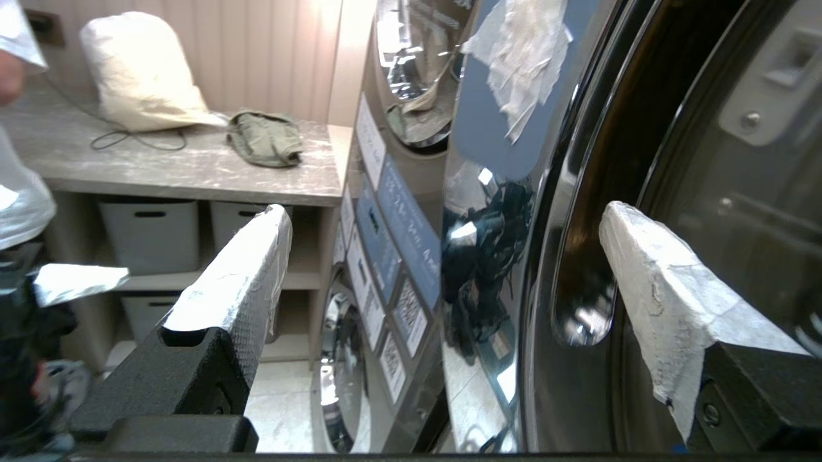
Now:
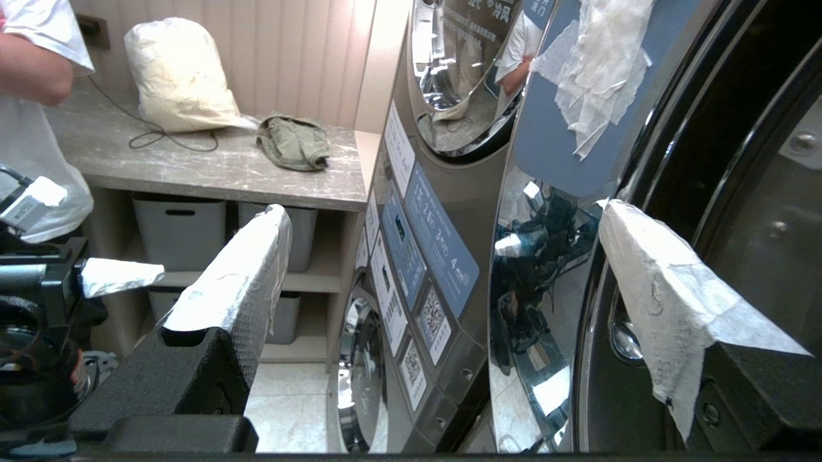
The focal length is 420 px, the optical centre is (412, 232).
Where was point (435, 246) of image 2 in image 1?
[408, 238]
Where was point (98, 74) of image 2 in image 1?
[54, 72]
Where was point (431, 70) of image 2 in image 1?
[399, 60]
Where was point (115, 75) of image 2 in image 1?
[72, 73]
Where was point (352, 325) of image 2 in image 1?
[333, 320]
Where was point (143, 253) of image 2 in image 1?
[113, 257]
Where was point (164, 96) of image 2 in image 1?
[126, 94]
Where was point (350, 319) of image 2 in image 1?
[331, 315]
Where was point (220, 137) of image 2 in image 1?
[188, 135]
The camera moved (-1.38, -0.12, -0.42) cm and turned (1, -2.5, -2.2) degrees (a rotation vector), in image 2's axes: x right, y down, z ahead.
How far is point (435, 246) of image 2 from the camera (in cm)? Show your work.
In image 1: (408, 238)
Lens distortion: small
Without the rotation = (408, 238) rotated by (-1, 2.5, 2.2) degrees = (426, 246)
Disparity in x = 426 - 435 = -9 px, too small to triangulate
Estimated depth ≈ 64.2 cm
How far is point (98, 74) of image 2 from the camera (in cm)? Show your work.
In image 1: (54, 72)
Lens distortion: small
Without the rotation = (54, 72) rotated by (-1, 2.5, 2.2) degrees = (93, 73)
Disparity in x = 93 - 98 = -5 px, too small to triangulate
Estimated depth ≈ 136.4 cm
